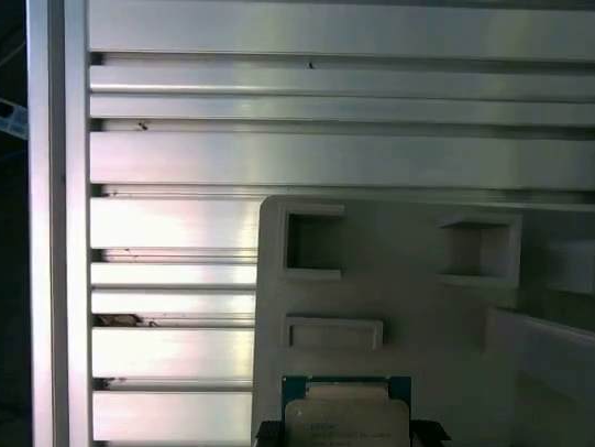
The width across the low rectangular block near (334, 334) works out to 1.7 cm.
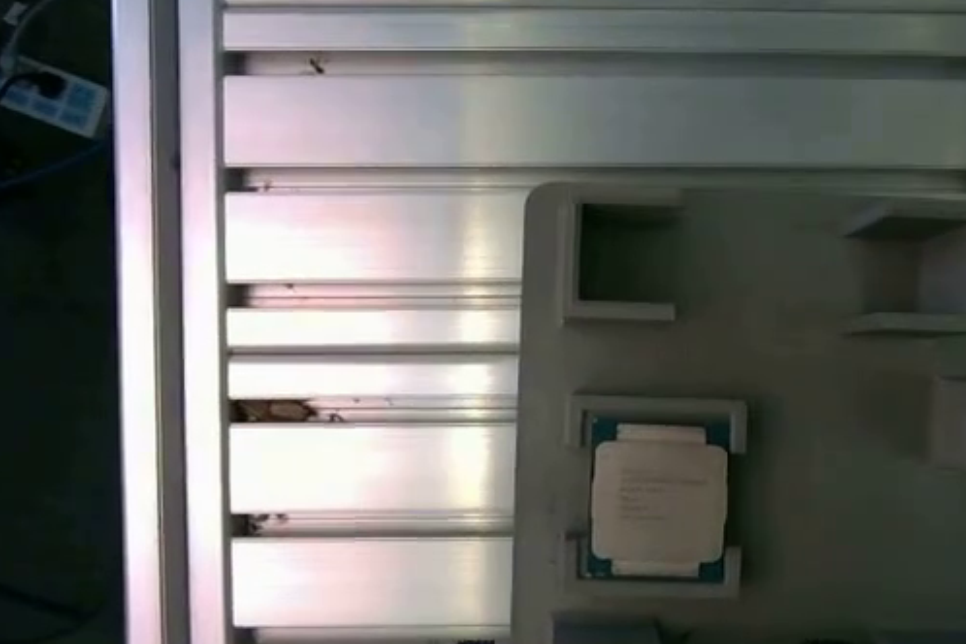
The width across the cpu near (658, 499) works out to 4.3 cm.
